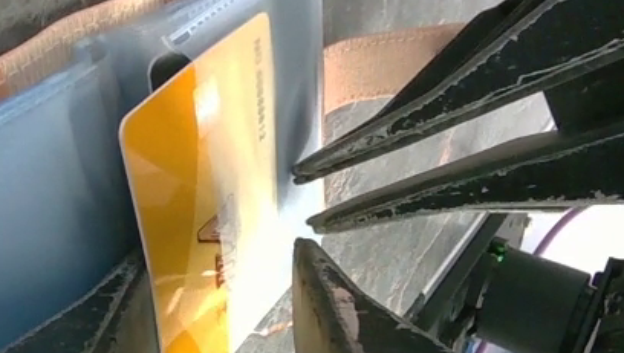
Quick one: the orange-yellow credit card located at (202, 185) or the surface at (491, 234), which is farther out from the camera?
The surface at (491, 234)
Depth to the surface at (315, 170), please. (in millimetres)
168 millimetres
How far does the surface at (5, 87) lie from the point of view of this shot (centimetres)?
10.6 centimetres
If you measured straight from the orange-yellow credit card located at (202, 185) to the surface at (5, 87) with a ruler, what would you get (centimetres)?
4.5 centimetres
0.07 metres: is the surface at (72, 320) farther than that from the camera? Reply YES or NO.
YES
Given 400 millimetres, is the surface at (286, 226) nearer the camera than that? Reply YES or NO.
YES
